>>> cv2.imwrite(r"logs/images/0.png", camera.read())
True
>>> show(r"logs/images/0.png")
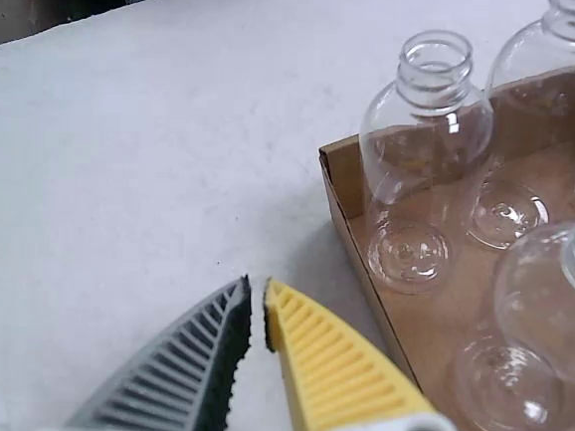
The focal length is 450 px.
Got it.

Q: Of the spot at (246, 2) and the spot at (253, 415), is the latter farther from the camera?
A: No.
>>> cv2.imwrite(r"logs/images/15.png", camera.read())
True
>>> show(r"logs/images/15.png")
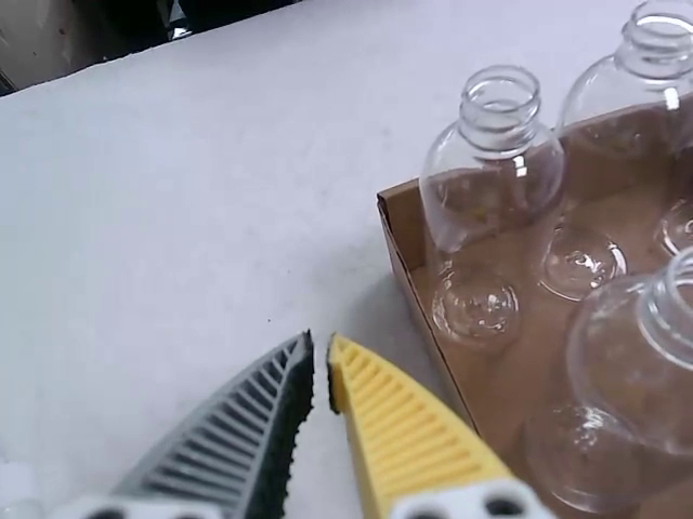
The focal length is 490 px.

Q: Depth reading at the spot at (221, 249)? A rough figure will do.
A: 30cm from the camera.
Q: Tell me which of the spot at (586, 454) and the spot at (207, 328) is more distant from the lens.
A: It would be the spot at (207, 328).
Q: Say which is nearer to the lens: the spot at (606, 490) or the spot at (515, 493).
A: The spot at (515, 493) is nearer the lens.
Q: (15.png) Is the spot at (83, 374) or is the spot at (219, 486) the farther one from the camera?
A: I'd go with the spot at (83, 374).
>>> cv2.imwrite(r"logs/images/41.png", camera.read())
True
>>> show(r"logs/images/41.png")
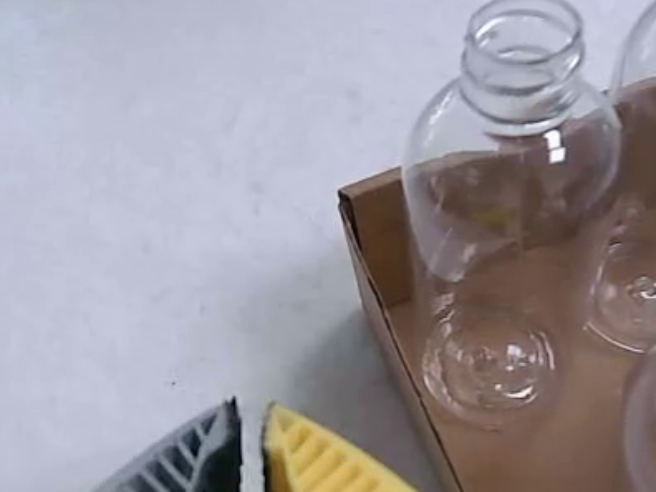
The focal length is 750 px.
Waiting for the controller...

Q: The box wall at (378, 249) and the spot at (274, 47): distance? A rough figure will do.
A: Looks like 15cm.
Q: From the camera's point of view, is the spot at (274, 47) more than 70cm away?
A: No.
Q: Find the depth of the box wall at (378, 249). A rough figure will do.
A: Estimated at 21cm.
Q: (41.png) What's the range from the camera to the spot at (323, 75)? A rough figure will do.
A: Looks like 31cm.
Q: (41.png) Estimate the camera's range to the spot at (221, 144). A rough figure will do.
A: The camera is 30cm from the spot at (221, 144).
